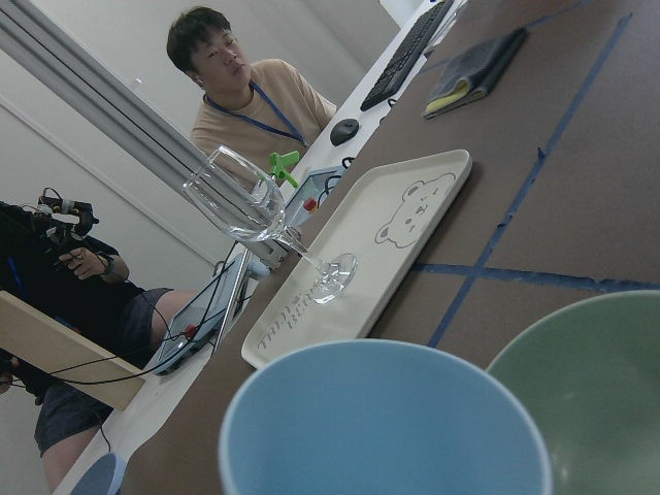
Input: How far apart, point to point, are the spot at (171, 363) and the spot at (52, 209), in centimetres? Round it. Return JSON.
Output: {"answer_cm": 50}
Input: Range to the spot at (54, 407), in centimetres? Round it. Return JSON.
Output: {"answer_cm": 137}
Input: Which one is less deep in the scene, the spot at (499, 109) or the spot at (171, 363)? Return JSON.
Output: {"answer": "spot at (499, 109)"}
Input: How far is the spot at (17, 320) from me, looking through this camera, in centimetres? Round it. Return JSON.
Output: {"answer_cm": 109}
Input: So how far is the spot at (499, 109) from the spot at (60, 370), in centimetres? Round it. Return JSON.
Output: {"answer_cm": 112}
